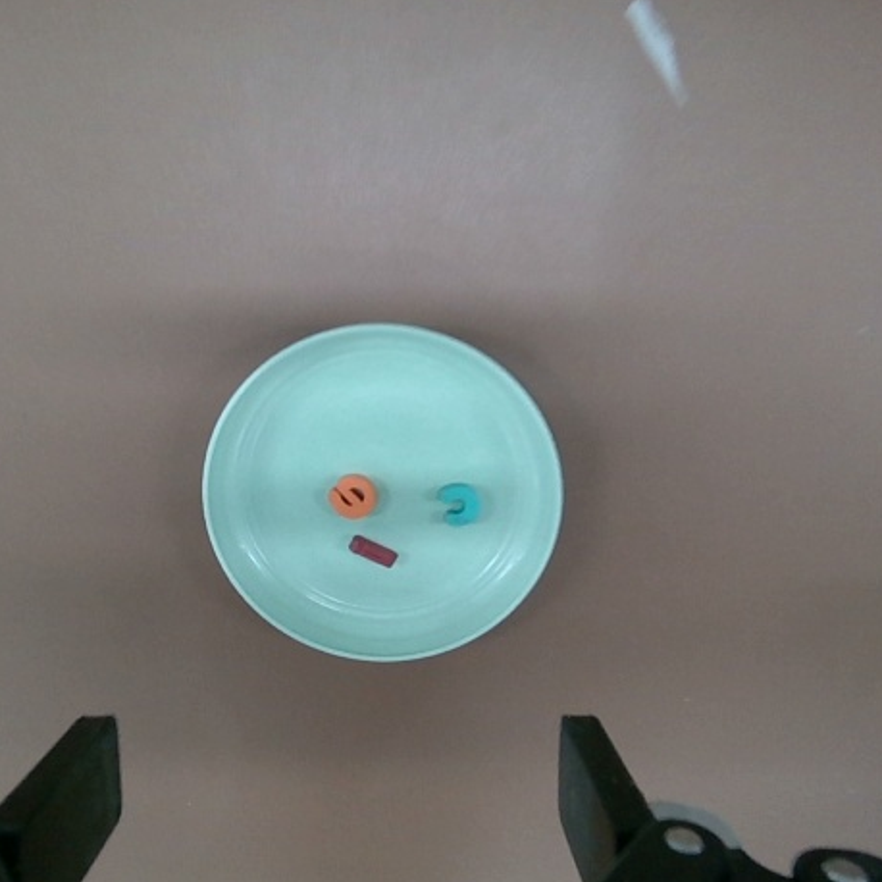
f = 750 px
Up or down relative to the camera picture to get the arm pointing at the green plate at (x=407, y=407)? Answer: Up
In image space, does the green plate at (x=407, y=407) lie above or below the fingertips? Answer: Above
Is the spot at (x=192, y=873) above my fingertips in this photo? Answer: No
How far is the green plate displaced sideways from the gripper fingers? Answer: Right: 2.0 cm
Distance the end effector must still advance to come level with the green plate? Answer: About 26.1 cm
